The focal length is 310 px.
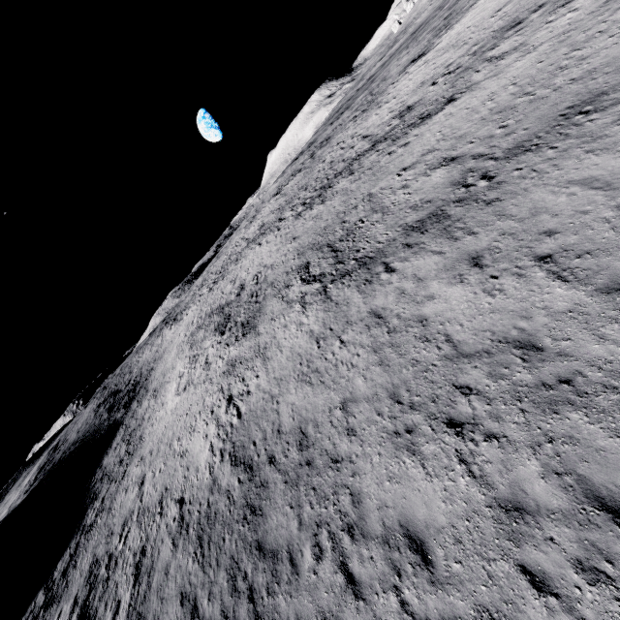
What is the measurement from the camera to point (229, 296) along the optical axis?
37344 mm

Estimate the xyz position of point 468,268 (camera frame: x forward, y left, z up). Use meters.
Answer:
(11.45, -5.85, 1.52)

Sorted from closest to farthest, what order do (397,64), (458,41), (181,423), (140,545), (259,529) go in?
(259,529) → (140,545) → (181,423) → (458,41) → (397,64)

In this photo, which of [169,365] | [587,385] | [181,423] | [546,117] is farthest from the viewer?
[169,365]

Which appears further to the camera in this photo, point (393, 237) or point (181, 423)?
point (181, 423)

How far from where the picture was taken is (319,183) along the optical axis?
36.7 m

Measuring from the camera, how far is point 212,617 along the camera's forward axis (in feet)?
33.7

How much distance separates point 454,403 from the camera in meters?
8.84

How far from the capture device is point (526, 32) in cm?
1862

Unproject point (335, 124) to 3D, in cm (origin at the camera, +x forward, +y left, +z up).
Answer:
(6191, -513, 3705)

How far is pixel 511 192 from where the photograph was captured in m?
12.2

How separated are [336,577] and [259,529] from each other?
12.7 ft

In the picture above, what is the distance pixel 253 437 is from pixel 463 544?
33.0ft

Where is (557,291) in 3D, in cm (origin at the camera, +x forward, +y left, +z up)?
(867, -692, 53)

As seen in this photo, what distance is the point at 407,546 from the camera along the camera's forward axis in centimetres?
755

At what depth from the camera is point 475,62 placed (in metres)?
21.9

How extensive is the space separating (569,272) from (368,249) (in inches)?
397

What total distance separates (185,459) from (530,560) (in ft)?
58.2

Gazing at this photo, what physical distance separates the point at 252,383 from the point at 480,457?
13025 millimetres

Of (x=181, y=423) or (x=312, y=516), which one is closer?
(x=312, y=516)

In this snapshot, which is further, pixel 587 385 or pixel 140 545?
pixel 140 545

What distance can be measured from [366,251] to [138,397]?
4272 centimetres

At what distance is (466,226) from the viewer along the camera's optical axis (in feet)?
42.3
